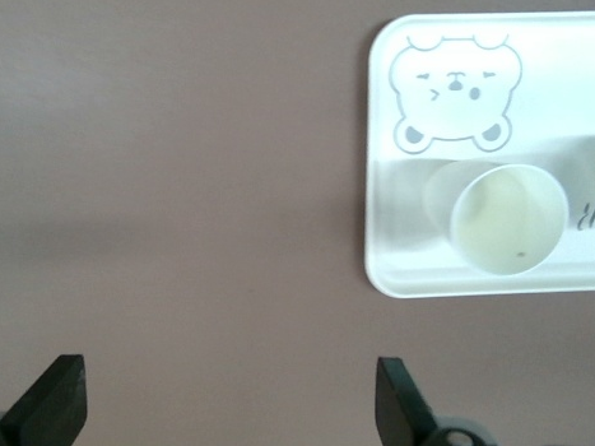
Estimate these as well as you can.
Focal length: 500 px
Prompt: Find the distance between point (562, 135) and the camera. Report lengths in inches.
Response: 15.9 in

Prompt: From this vantage point, how far off is point (343, 68)? Report lengths in inches.
Response: 14.8 in

Prompt: Please report the distance between the lens and point (258, 143). Report lengths in inches.
Response: 15.1 in

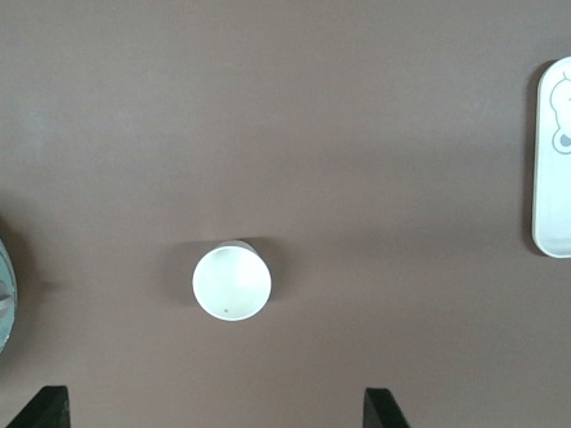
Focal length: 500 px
Prompt: Find the distance between point (80, 322) and the camera. Report lengths in inches.
Response: 22.5 in

Prompt: From this vantage point, how far off is point (119, 342)? Report lengths in inches.
Response: 22.7 in

Prompt: Please report the distance between the lens and point (235, 89). Report lengths in inches.
Response: 21.6 in

